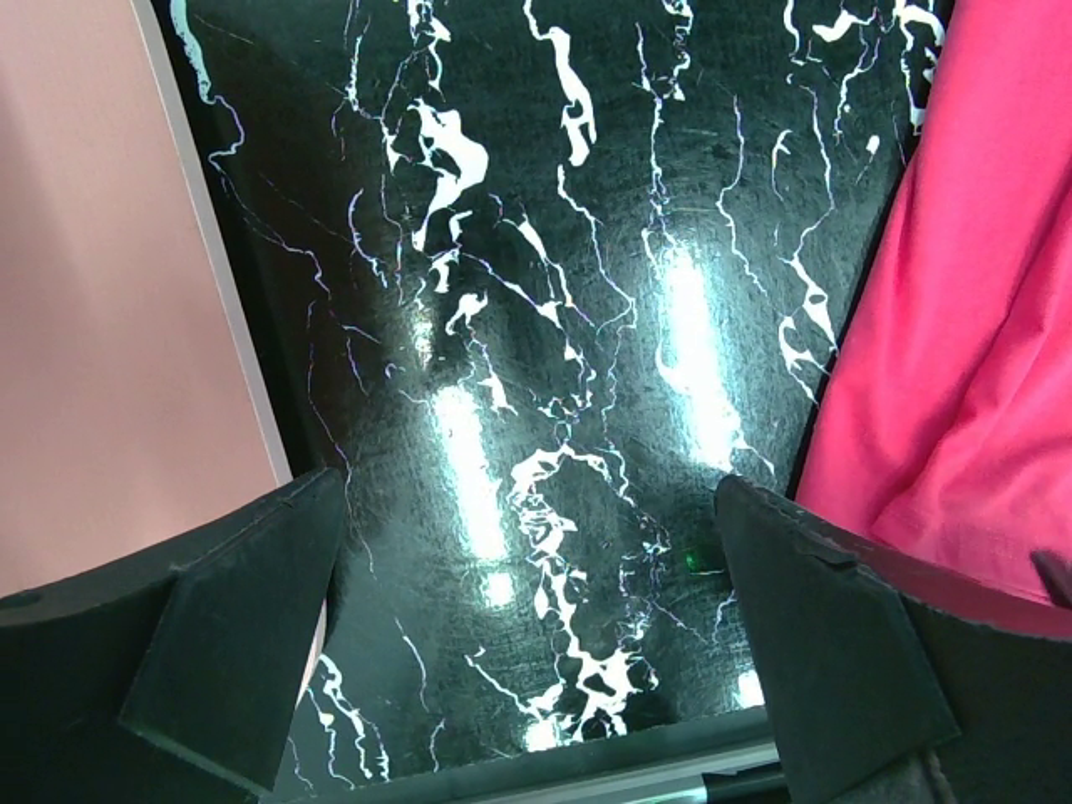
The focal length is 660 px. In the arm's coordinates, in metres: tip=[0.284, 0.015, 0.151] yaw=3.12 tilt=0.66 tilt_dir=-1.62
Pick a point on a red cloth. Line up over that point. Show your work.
Red cloth: at (940, 456)
Going straight down, the gripper lands at: (524, 387)
Gap right in the picture ≈ 0.182 m
Gap up in the picture ≈ -0.025 m
Picture right, in the arm's axes = (cos(yaw), sin(yaw)) = (cos(3.12), sin(3.12)) = (-1.000, 0.022)
Picture up, in the arm's axes = (-sin(yaw), cos(yaw)) = (-0.022, -1.000)
Move = gap right × picture right + gap up × picture up = 0.182 × (-1.000, 0.022) + (-0.025) × (-0.022, -1.000) = (-0.181, 0.029) m
Goal = tip + move = (0.284, 0.015) + (-0.181, 0.029) = (0.103, 0.044) m
Length of the move = √((-0.181)² + 0.029²) = 0.183 m
Already lined up (within 0.02 m)? 0.183 ≥ 0.02, so no
